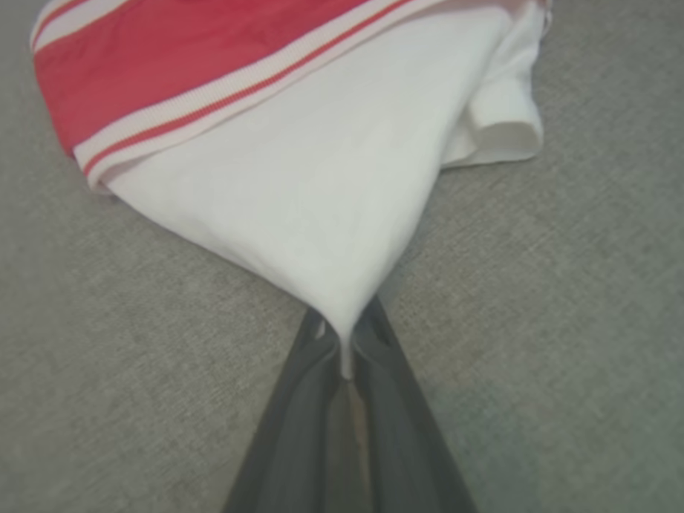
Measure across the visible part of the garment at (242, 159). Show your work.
Real size ≈ 13.1 cm
Edges: (76, 159), (520, 159)
Size in pixels = 520 - 76 = 444 px
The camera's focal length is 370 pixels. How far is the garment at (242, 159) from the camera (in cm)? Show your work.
Distance from the camera = focal length × real size / size in pixels = 370 × 13.1 / 444 = 10.9 cm
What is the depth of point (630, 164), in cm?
10.3
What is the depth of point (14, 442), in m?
0.089
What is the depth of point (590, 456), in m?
0.083
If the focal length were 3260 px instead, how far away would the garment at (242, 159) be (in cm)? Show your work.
Distance from the camera = focal length × real size / size in pixels = 3260 × 13.1 / 444 = 96.2 cm
